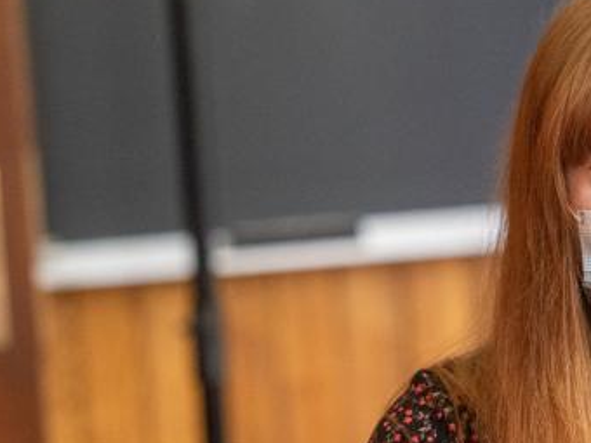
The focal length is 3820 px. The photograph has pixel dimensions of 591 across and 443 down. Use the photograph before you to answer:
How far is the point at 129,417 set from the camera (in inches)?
231

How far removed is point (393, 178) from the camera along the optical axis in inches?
235

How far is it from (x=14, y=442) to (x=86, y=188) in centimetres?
111

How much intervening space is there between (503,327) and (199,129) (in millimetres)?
1989

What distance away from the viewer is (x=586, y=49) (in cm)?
306

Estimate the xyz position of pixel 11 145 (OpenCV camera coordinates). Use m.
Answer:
(-0.35, -0.09, 4.75)

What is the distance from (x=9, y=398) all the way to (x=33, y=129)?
3.56 ft

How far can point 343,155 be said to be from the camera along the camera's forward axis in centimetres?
594

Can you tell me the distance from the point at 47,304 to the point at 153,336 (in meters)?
0.19

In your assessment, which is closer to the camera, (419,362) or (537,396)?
(537,396)

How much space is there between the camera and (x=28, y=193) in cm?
474

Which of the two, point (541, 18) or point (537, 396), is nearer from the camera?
point (537, 396)

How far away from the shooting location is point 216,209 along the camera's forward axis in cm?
591

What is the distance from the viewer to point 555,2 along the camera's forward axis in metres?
5.97

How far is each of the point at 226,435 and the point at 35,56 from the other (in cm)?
78

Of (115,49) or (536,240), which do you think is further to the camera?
(115,49)

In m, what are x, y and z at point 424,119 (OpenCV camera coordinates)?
(0.20, -0.16, 5.99)

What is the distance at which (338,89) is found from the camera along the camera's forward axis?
5943mm

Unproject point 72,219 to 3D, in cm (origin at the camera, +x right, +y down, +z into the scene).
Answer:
(-34, 0, 583)

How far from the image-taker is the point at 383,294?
19.5ft

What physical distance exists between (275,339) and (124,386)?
0.25m
